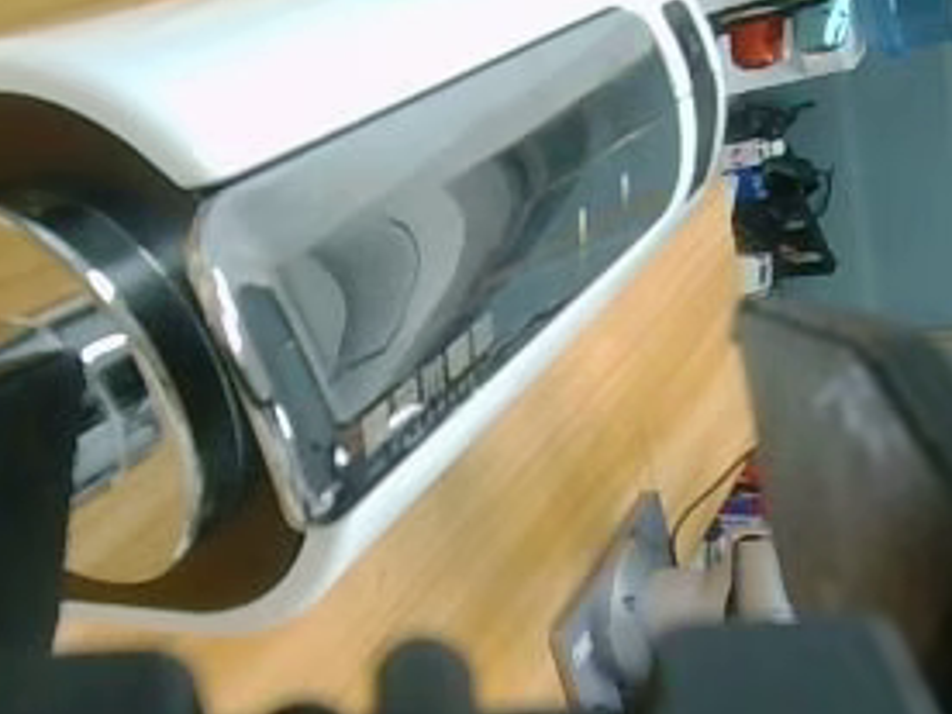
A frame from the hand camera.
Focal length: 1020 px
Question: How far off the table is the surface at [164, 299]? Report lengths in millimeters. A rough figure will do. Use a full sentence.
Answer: Measured up from the table, the surface at [164, 299] is at 191mm.

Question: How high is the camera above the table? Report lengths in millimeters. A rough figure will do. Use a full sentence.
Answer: The camera is 301mm above the table.

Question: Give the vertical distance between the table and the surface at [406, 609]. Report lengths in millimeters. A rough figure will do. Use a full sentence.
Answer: The surface at [406, 609] is 0mm above the table.

